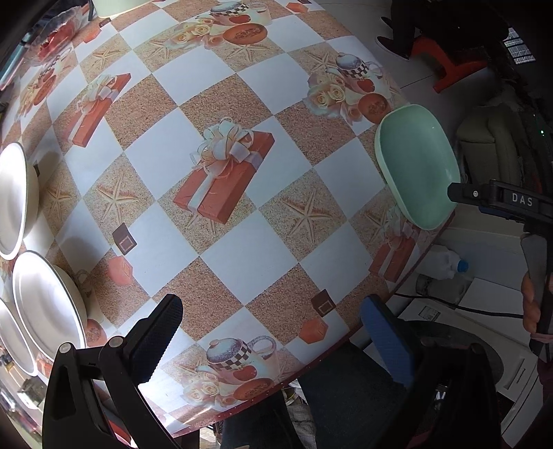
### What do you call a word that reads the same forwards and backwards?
A word that reads the same in both directions is called a palindrome.

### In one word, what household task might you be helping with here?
Tableware

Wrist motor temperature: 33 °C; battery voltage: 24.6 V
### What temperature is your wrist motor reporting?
My wrist motor is reporting 33 °C.

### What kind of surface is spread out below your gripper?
It is a table covered with a checkered cloth printed with gifts, stars and flowers.

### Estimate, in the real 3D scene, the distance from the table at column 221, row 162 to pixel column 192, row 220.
5 centimetres.

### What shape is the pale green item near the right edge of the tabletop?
It is an oval.

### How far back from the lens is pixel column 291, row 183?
17 centimetres.

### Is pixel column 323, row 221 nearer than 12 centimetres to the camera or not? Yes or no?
No.

